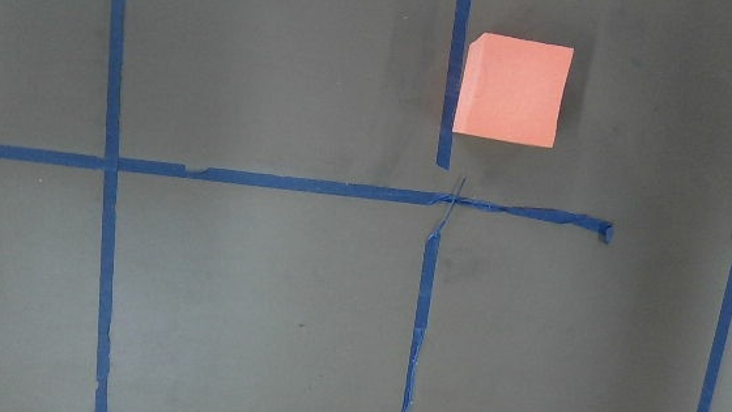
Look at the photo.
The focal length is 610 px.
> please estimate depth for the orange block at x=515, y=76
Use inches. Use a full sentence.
Measured from the camera, the orange block at x=515, y=76 is 15.0 inches away.
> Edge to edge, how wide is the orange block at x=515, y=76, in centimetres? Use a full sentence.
To fit around the orange block at x=515, y=76, the fingers should spread 6.6 centimetres.
